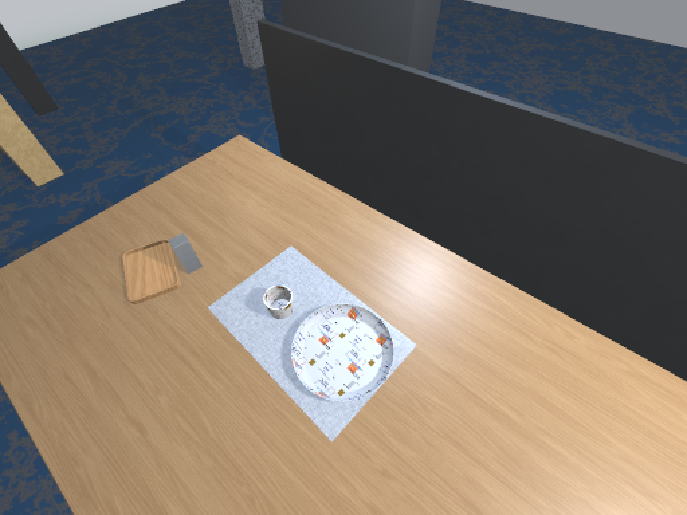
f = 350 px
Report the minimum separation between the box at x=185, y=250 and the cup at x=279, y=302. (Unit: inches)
8
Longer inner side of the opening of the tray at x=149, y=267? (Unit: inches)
6
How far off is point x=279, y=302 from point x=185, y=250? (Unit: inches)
9
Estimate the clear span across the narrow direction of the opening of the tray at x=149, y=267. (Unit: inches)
4
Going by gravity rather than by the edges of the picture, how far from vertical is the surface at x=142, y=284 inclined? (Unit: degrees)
90
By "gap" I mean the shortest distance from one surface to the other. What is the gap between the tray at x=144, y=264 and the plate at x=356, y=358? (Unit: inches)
11
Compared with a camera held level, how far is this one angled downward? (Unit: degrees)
51
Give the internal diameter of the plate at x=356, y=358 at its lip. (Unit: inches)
7
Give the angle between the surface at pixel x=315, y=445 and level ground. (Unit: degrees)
0
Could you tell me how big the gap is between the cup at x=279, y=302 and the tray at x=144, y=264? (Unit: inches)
8
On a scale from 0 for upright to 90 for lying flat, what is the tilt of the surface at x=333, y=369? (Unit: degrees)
90
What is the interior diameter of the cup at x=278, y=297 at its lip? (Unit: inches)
2
